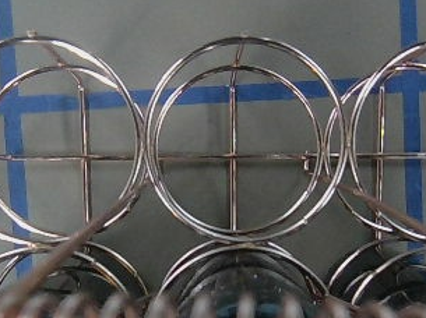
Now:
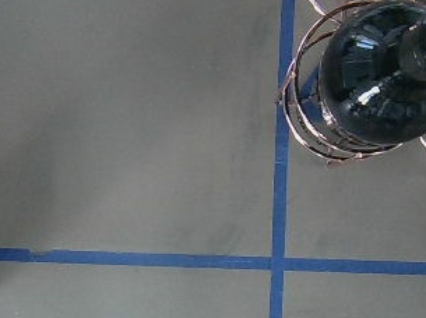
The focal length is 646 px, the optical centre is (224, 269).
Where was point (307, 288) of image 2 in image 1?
out of view
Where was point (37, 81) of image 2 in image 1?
out of view
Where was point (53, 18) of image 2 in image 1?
out of view
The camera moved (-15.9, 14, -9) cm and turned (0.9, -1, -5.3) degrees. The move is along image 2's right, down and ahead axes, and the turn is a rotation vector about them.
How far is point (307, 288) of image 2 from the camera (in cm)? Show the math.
Same point in image 1: out of view, so can't triangulate
Estimated depth ≈ 49.7 cm
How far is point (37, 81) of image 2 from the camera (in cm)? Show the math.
Same point in image 1: out of view, so can't triangulate
Estimated depth ≈ 48.3 cm
